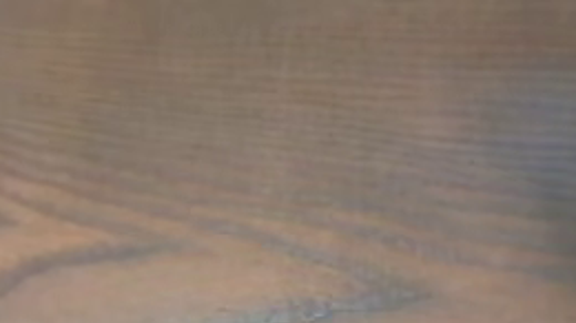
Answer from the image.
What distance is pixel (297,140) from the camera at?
Pixel (297,140) sits about 11.9 inches away.

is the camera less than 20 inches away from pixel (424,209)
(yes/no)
Yes.

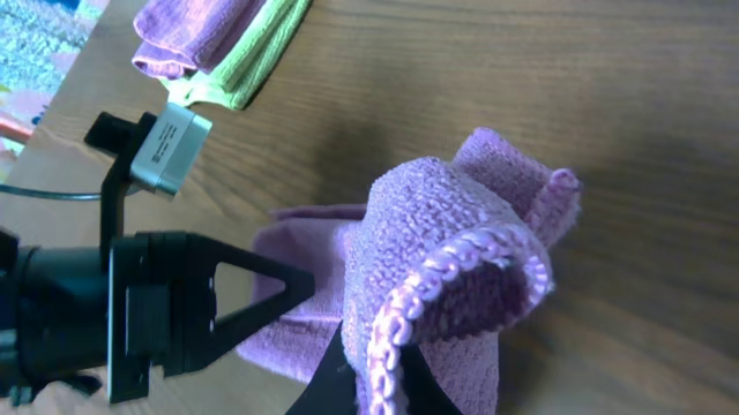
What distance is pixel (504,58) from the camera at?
Pixel (504,58) sits about 9.6 inches away.

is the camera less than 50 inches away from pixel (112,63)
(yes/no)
Yes.

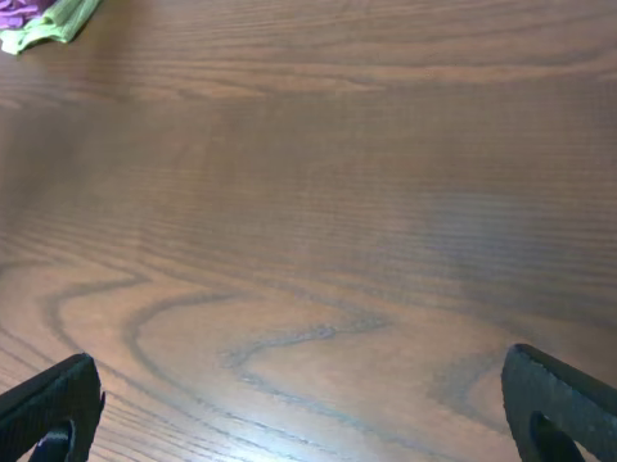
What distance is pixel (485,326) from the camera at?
Pixel (485,326) sits about 9.7 inches away.

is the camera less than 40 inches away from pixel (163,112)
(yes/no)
Yes.

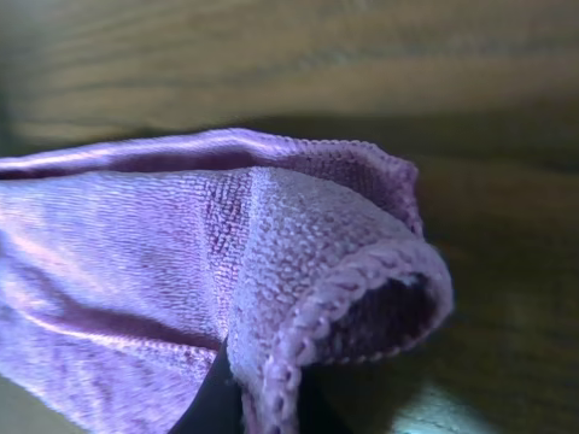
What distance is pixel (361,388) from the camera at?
Pixel (361,388) sits about 4.3 inches away.

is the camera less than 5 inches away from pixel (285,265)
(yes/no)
Yes.

